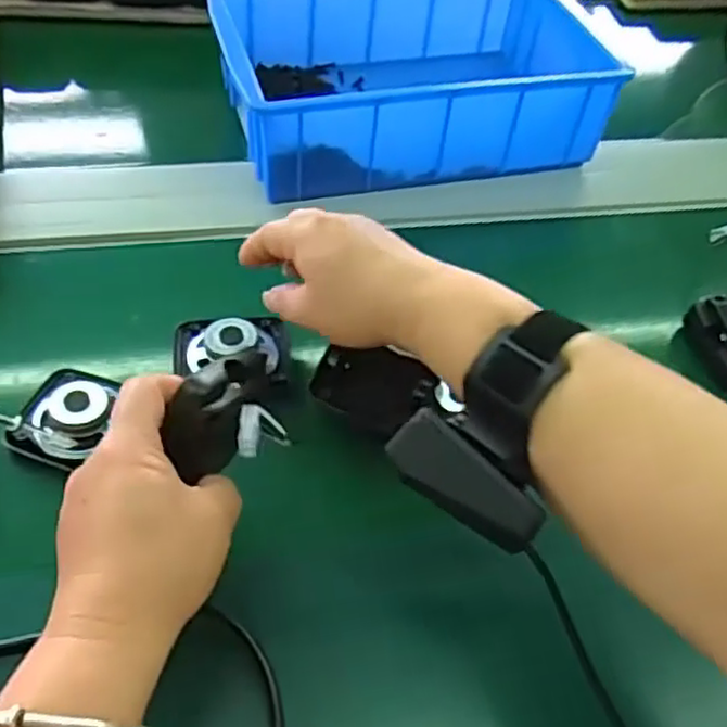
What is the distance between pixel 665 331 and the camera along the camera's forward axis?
0.538m

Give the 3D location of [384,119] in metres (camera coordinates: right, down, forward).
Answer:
(0.015, -0.175, 0.549)

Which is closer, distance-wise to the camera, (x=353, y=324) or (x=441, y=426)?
(x=441, y=426)

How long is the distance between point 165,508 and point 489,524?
0.132 m

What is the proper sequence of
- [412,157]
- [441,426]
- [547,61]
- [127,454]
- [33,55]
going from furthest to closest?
[33,55] > [547,61] > [412,157] > [441,426] > [127,454]

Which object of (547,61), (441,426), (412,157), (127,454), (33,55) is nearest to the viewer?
(127,454)

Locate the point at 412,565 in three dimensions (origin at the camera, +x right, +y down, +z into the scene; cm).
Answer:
(2.7, 11.3, 42.3)

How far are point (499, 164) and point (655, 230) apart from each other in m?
0.157

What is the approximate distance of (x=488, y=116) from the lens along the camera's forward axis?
57.4 cm

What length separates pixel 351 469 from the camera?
1.467 ft

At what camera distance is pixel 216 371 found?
0.340 m

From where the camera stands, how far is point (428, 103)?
0.554m

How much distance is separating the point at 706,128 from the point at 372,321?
1.975 ft

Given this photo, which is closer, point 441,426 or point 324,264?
point 441,426

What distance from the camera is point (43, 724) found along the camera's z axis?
9.60 inches

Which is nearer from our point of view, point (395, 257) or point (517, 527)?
point (517, 527)

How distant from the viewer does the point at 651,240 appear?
2.173ft

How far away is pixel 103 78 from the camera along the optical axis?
0.832 m

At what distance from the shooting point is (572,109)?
594 mm

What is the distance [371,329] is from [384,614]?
0.162m

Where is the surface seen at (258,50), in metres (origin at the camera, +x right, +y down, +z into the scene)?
(-0.093, -0.277, 0.672)

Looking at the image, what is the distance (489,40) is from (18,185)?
0.455 meters

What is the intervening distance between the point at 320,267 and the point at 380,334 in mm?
47
